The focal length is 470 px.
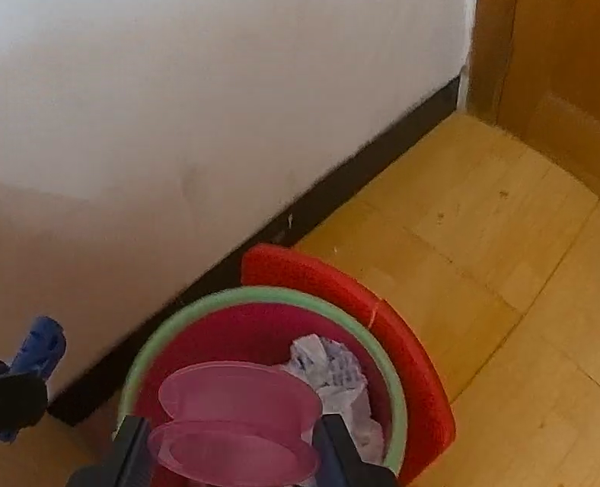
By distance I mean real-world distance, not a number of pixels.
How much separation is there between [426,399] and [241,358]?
0.687ft

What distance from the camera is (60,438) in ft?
2.322

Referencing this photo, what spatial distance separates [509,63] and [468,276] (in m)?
0.595

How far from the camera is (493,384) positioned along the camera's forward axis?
2.750 feet

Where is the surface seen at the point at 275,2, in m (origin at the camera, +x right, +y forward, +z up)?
(-0.027, 0.676, 0.384)

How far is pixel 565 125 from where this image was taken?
1.069 m

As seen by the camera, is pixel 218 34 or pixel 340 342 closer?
pixel 340 342

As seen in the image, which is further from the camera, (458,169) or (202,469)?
(458,169)

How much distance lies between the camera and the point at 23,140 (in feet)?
1.647

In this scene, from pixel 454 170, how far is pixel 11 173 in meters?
1.022

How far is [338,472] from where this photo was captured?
8.9 centimetres

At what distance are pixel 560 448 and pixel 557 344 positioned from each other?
22.2 cm

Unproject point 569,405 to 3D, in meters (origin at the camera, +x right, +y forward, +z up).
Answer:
(0.552, 0.792, -0.297)

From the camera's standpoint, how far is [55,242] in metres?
0.620

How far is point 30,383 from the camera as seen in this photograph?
13.3 centimetres

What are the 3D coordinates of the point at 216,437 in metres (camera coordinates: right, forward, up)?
(-0.020, 0.106, -0.047)

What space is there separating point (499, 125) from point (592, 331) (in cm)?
65.2

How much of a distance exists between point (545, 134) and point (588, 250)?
34.0 cm

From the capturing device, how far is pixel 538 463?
2.408 feet

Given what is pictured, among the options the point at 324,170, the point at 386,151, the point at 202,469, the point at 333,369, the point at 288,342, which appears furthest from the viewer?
the point at 386,151

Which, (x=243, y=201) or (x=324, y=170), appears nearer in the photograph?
(x=243, y=201)

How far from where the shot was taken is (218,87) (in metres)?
0.694

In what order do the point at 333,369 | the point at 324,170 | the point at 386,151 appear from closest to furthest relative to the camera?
the point at 333,369 → the point at 324,170 → the point at 386,151
